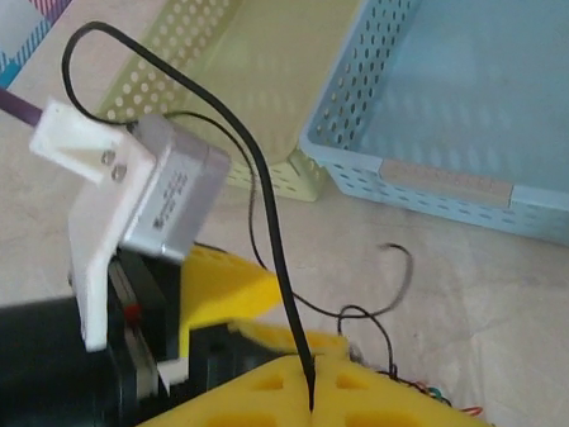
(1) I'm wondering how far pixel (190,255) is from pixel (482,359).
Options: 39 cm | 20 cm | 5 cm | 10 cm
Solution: 20 cm
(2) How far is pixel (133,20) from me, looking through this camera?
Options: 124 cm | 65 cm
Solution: 65 cm
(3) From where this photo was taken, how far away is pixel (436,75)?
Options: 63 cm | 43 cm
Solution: 43 cm
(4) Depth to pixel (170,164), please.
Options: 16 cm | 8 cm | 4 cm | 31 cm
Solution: 16 cm
